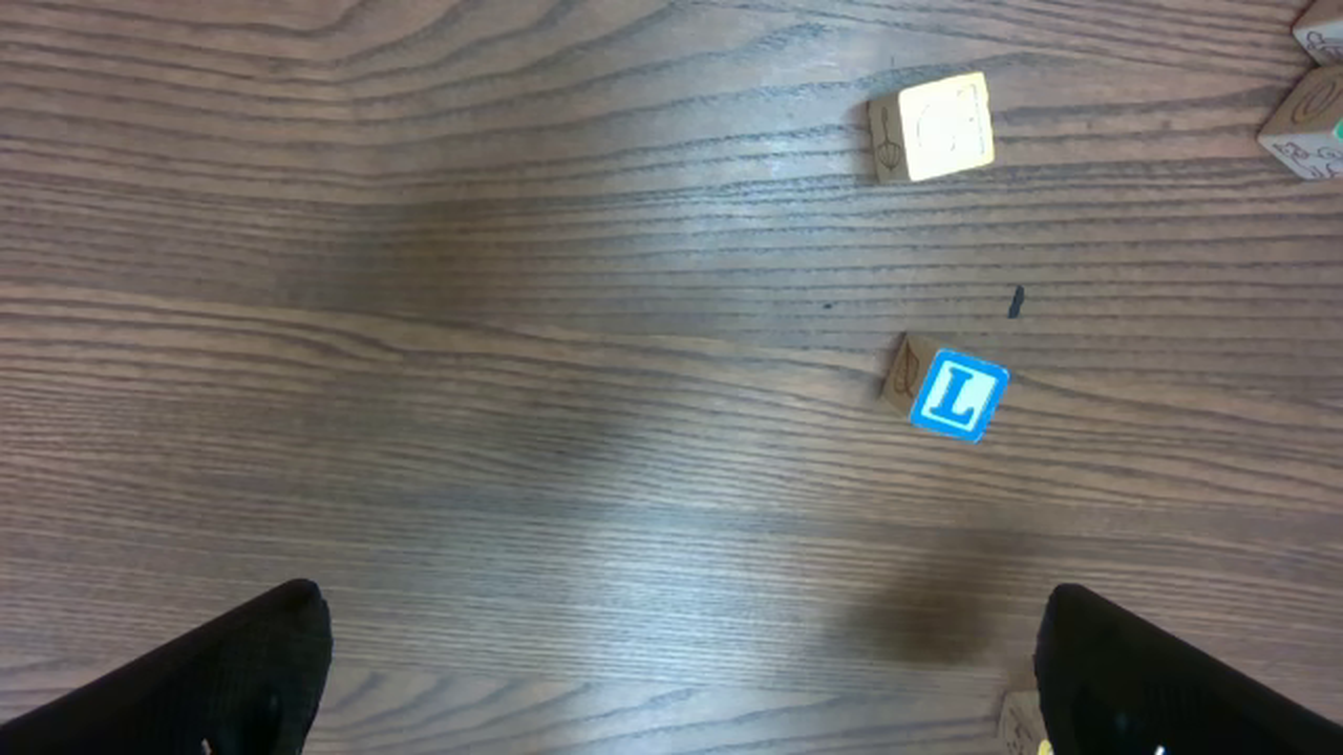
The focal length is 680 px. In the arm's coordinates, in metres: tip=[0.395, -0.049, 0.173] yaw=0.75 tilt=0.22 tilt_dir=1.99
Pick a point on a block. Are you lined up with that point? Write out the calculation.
Block: pixel (930, 118)
Spot straight below the gripper: (640, 351)
Gap right in the image: about 0.095 m
Gap up in the image: about 0.085 m
Image right, in the arm's axes = (cos(yaw), sin(yaw)) = (cos(0.75), sin(0.75)) = (0.732, 0.682)
Image up, in the arm's axes = (-sin(yaw), cos(yaw)) = (-0.682, 0.732)
Move = gap right * image right + gap up * image up = 0.095 * (0.732, 0.682) + 0.085 * (-0.682, 0.732) = (0.012, 0.127) m
Goal = tip + move = (0.395, -0.049) + (0.012, 0.127) = (0.407, 0.078) m
Length of the move = sqrt(0.012^2 + 0.127^2) = 0.128 m
Lined up (within 0.02 m)? 0.128 >= 0.02, so no
